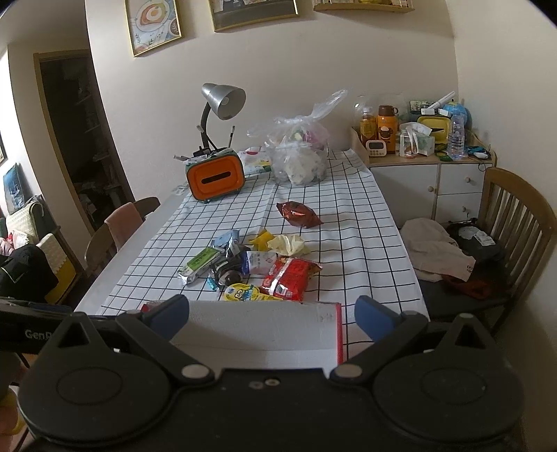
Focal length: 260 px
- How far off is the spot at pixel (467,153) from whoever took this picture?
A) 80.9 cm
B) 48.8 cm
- A
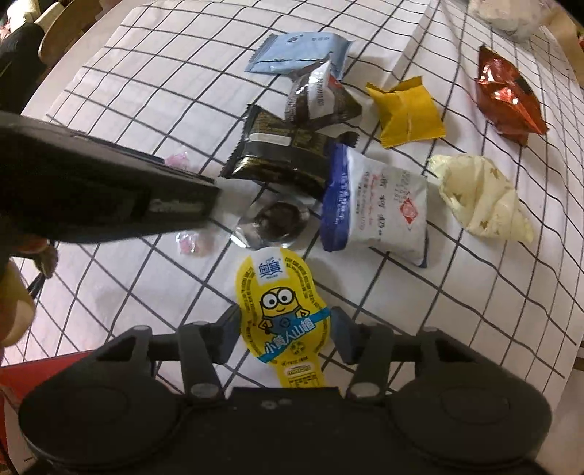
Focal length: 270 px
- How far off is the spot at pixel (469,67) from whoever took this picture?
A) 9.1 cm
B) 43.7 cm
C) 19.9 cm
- C
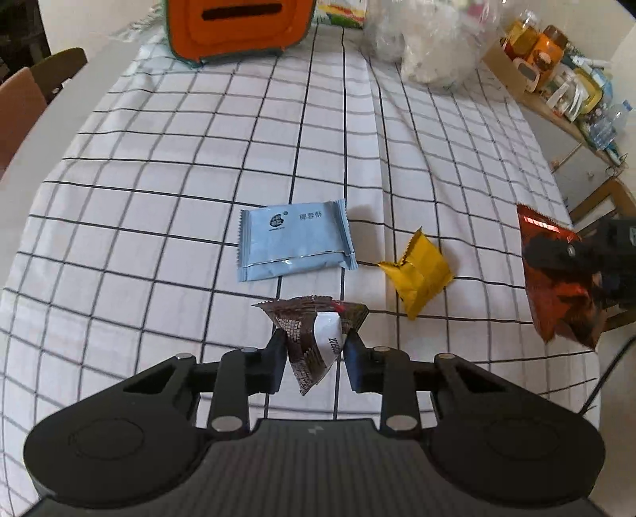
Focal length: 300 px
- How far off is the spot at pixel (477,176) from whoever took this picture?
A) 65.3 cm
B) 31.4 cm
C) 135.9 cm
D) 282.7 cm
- B
